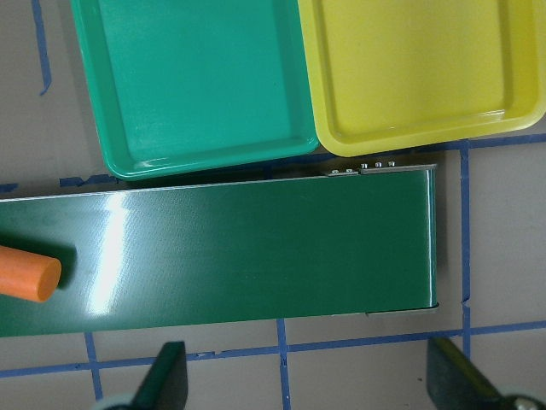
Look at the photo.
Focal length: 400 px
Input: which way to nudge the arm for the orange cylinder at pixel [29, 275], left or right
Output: left
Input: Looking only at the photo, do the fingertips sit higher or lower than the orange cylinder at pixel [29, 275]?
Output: lower
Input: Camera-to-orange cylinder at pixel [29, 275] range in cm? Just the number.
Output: 40
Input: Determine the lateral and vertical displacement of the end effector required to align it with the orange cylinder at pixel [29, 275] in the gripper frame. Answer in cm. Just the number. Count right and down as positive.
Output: [-26, 4]
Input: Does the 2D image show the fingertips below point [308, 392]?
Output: no
